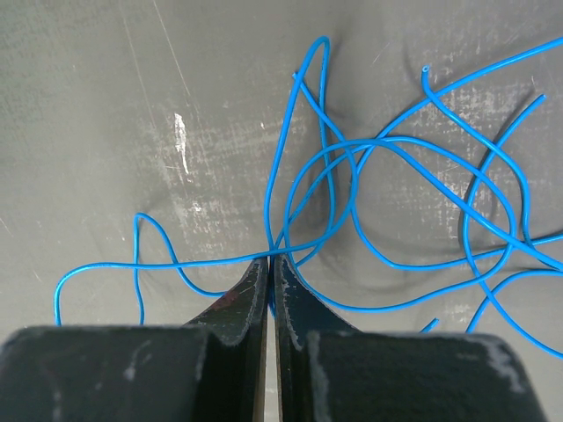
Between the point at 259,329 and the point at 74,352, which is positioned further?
the point at 259,329

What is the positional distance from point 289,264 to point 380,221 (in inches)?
1.80

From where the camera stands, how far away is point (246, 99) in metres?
0.139

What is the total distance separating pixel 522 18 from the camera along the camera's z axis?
109 millimetres

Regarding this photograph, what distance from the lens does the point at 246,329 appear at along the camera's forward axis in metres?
0.073

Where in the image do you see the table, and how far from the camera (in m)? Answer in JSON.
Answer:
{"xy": [98, 98], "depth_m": 0.154}

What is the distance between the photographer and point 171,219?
0.565 ft

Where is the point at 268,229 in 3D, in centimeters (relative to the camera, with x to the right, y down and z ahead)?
(-0.6, 0.7, 15.4)

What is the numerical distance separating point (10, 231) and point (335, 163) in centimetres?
19.6

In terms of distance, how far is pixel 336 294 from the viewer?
0.551ft

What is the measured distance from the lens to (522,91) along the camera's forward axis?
11.7 centimetres

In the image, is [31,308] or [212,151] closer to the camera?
[212,151]

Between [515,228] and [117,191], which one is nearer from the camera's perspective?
[515,228]

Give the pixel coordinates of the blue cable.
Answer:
(387, 141)

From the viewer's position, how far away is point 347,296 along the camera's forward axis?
0.167 metres

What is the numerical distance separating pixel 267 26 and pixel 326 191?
0.222ft

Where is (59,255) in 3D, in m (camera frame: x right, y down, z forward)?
(-0.131, 0.025, 0.202)

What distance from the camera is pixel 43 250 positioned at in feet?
0.666

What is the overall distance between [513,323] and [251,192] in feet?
0.412
